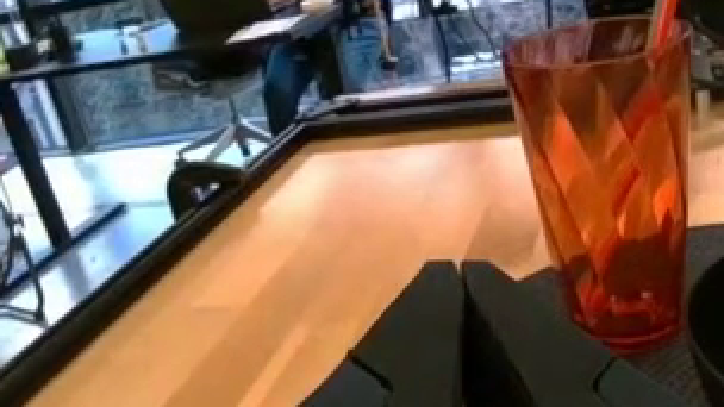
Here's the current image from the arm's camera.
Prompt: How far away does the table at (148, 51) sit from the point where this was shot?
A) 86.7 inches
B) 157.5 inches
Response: A

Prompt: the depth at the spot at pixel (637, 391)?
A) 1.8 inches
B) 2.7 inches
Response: B

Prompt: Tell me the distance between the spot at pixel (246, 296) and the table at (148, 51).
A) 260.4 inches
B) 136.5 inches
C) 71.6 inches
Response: C

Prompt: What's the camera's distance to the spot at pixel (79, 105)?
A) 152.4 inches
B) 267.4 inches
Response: A

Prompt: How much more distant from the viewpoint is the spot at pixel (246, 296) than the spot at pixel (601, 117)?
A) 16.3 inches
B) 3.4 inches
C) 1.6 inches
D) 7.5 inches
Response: D

